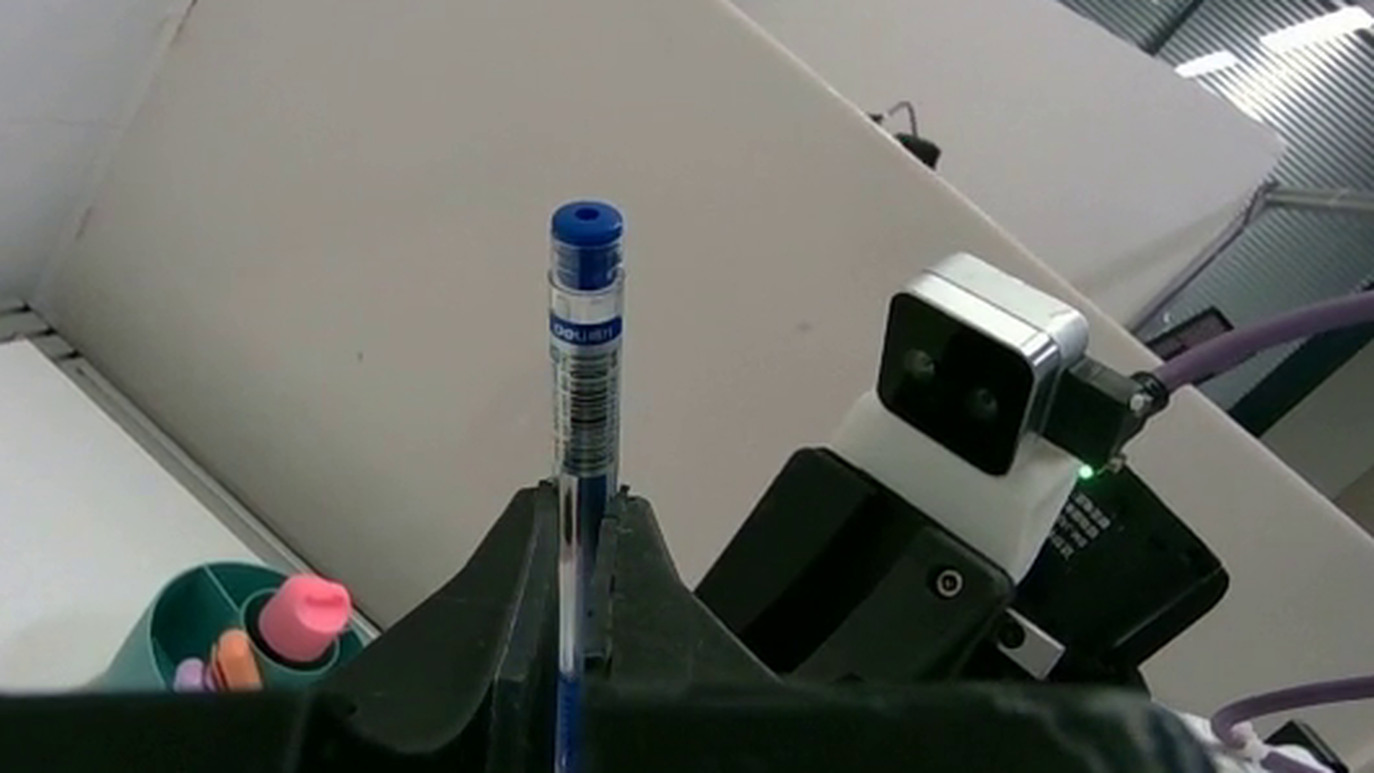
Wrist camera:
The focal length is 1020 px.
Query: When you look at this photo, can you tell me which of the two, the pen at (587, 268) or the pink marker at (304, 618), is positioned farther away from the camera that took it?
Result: the pink marker
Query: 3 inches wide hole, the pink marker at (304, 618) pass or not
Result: yes
